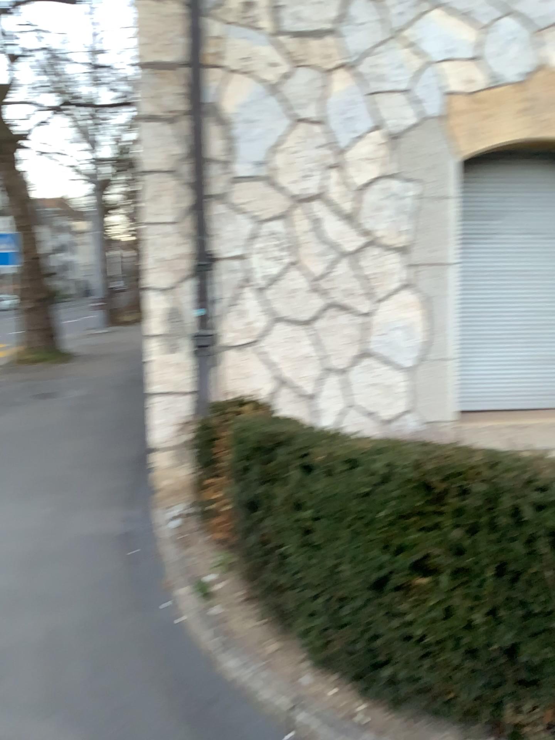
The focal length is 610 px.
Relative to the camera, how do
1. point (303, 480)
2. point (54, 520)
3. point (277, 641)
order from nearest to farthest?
point (303, 480) → point (277, 641) → point (54, 520)

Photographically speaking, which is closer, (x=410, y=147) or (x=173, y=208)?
(x=173, y=208)

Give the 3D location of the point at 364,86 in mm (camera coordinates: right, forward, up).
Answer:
(590, 4098, 1847)

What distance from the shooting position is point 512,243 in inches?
185

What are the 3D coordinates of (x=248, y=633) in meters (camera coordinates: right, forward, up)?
(-0.11, 2.51, -1.11)

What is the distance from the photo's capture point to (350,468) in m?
2.10

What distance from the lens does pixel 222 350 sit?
4109 mm

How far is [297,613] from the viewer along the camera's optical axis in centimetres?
215

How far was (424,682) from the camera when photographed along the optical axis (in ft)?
6.09

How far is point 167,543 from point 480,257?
310 cm

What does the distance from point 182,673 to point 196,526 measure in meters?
0.85

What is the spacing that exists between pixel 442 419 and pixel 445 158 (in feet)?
6.21

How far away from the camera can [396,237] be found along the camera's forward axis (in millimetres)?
4203

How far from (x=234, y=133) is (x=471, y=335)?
234 cm

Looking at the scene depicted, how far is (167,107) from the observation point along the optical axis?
386 cm

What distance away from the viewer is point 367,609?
1936 mm

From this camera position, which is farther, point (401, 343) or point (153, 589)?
point (401, 343)

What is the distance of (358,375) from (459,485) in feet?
7.97

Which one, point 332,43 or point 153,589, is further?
point 332,43

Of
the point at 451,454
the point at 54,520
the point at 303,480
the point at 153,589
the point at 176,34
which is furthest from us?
the point at 54,520

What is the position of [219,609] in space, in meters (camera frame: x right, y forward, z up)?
(-0.25, 2.72, -1.11)

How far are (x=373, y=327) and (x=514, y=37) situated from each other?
220 cm

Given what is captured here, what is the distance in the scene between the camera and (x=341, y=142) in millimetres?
4117
